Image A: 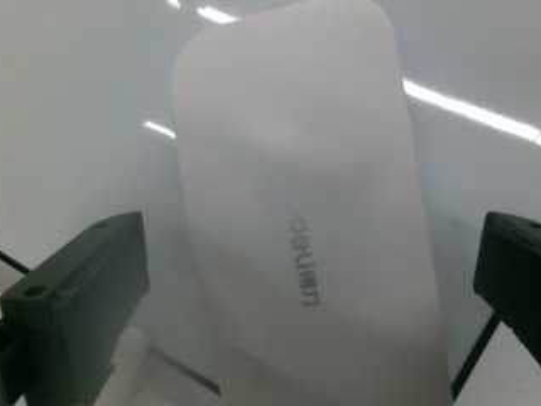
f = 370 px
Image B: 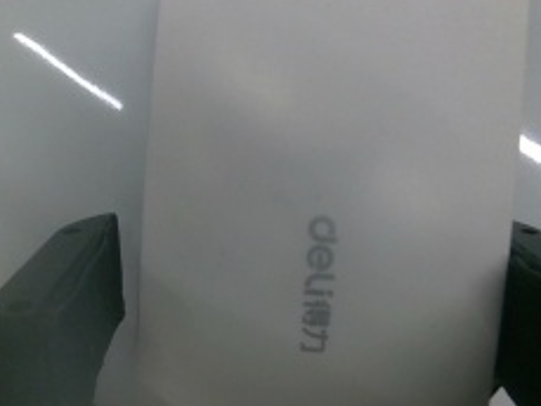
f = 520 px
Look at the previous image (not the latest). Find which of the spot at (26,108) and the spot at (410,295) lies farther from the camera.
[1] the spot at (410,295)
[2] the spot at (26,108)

2

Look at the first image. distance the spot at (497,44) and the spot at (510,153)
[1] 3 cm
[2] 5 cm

1

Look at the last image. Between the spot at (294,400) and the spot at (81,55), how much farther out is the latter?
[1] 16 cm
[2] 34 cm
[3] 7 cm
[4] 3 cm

4

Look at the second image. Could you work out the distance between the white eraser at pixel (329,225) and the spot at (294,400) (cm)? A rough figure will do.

3 cm.

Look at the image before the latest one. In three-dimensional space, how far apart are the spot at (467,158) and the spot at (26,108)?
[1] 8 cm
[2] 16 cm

2

